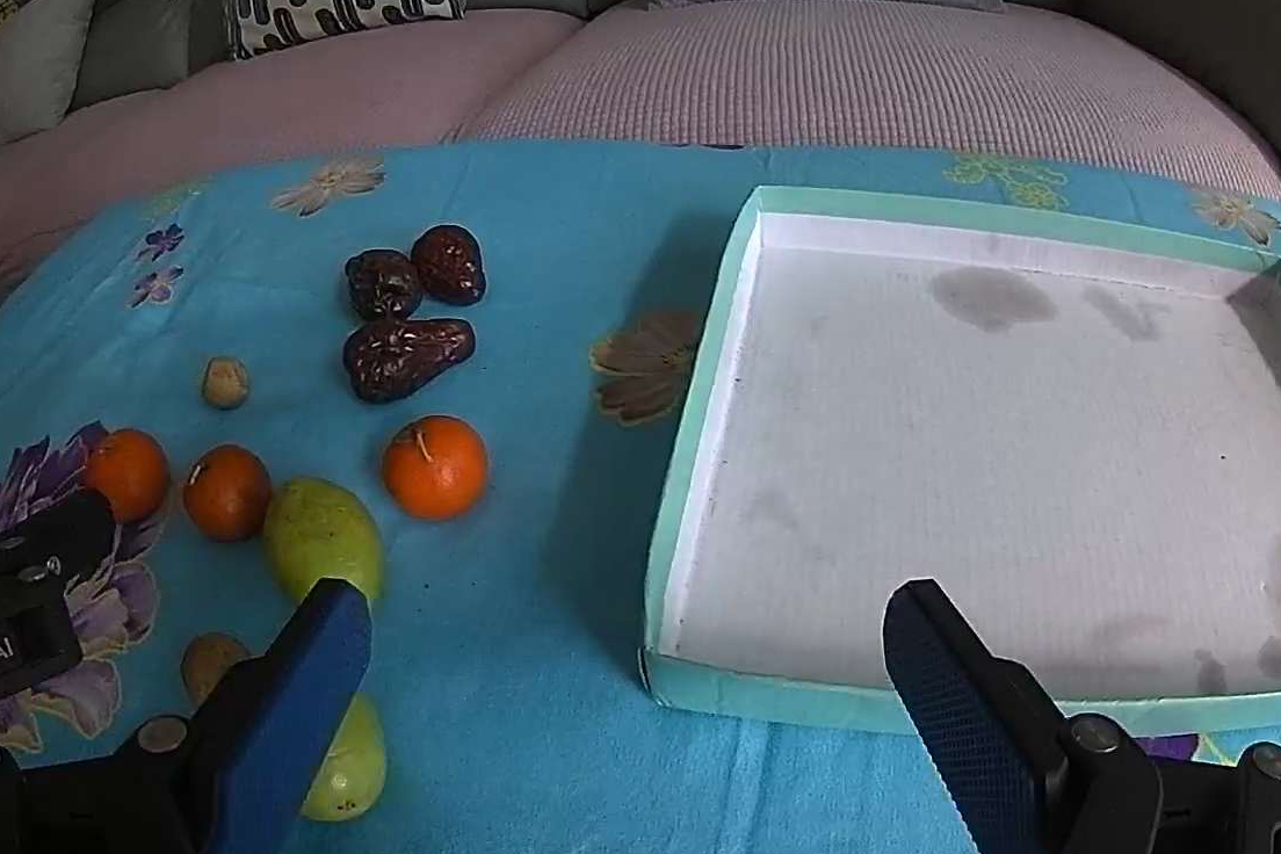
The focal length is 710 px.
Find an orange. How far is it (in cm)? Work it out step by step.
Location: (435, 468)
Edges: (387, 489), (484, 447)
Apparent span = sqrt((484 - 387)^2 + (489 - 447)^2) = 106 px
True span ≈ 3.5 cm
Depth = focal length * true span / apparent span = 710 * 3.5 / 106 = 23.4 cm
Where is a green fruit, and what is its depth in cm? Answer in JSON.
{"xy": [319, 530], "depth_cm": 19.6}
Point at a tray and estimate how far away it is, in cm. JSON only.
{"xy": [1124, 436], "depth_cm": 21.3}
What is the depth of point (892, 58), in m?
0.508
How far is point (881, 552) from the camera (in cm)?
19.9
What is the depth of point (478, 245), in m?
0.359
